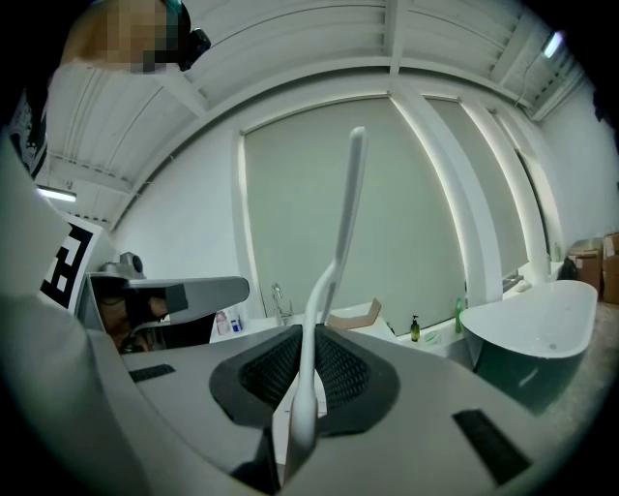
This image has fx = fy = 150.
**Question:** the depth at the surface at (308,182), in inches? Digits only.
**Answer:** 41.0

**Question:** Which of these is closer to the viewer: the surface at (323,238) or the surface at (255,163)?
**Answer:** surface at (323,238)

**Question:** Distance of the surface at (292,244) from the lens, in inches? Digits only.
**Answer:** 40.4

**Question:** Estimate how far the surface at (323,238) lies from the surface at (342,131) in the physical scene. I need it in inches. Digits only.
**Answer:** 37.1

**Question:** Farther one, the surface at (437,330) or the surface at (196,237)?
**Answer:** surface at (196,237)

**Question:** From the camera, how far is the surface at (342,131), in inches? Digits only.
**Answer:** 40.4

